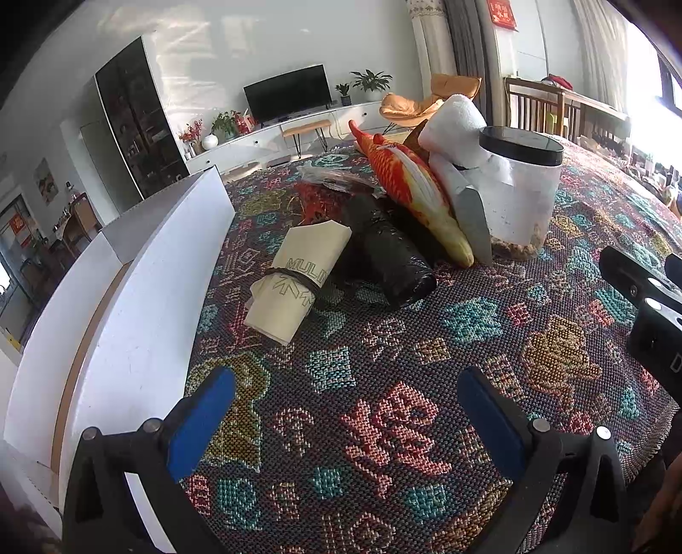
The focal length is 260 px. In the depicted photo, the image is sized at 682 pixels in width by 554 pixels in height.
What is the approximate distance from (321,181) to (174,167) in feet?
10.649

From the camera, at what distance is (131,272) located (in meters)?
0.162

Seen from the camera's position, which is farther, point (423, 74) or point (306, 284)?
point (423, 74)

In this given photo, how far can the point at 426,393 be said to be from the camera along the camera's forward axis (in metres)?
0.163

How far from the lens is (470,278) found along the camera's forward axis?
225mm

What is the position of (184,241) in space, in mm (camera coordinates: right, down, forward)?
(-181, -58, 252)

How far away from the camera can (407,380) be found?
173 millimetres

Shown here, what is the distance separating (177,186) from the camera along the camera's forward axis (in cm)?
35.0

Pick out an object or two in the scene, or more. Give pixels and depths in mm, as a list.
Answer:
- white box (171, 273): 217 mm
- patterned table cloth (384, 341): 199 mm

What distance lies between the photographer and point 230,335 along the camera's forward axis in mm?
233

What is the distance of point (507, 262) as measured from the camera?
228 millimetres

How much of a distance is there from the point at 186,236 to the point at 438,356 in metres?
0.285

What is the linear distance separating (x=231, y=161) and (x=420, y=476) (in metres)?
3.129

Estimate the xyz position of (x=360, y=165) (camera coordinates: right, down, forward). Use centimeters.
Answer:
(3.1, -25.1, 47.6)

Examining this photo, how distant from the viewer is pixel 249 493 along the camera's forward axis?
0.131 meters

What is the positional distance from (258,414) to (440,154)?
0.986ft

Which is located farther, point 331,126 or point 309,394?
point 331,126
